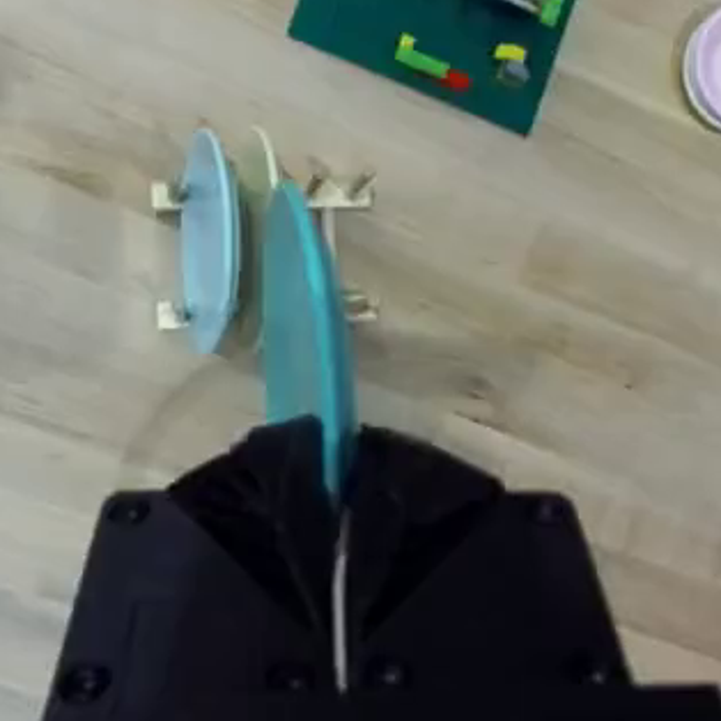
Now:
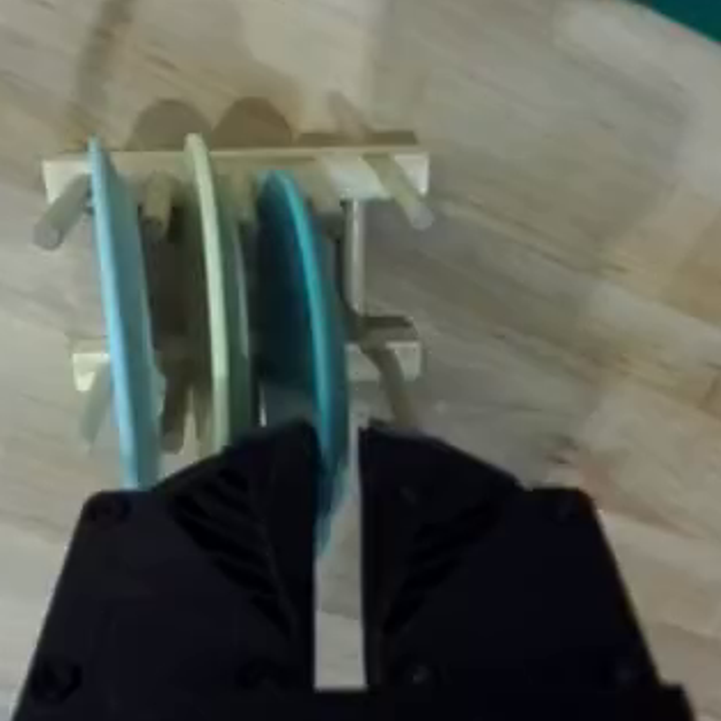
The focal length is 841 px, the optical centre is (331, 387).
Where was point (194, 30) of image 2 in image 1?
[237, 126]
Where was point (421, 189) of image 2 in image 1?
[367, 205]
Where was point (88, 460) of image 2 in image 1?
[160, 394]
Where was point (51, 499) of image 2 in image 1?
[127, 428]
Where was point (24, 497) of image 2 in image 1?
[112, 426]
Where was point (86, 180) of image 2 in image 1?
[178, 188]
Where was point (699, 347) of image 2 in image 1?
[548, 314]
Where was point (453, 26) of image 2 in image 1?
[377, 125]
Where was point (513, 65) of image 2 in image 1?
[411, 145]
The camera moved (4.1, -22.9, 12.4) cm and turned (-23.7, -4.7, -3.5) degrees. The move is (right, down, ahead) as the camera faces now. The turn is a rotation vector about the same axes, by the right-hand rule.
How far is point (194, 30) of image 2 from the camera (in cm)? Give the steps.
Same point in image 1: (237, 126)
Lens distortion: small
Corrected for the turn = (237, 126) rotated by (23.7, 4.7, 3.5) degrees = (325, -344)
Disparity in y = -344 - 30 = -374 px
Pixels from centre = -344 - 387 = -731 px
Depth = (focal length * move down - pixels from centre * move ahead) / disparity = (841 * (-22.9) - (-731) * 12.4) / (-374) = (-19258.9 - (-9064.4)) / (-374) = -10194.5 / (-374) = 27.3 cm
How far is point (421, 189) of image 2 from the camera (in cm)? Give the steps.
Same point in image 1: (367, 205)
Lens distortion: small
Corrected for the turn = (367, 205) rotated by (23.7, 4.7, 3.5) degrees = (478, -220)
Disparity in y = -220 - 189 = -409 px
Pixels from centre = -220 - 387 = -607 px
Depth = (focal length * move down - pixels from centre * move ahead) / disparity = (841 * (-22.9) - (-607) * 12.4) / (-409) = (-19258.9 - (-7526.8)) / (-409) = -11732.1 / (-409) = 28.7 cm
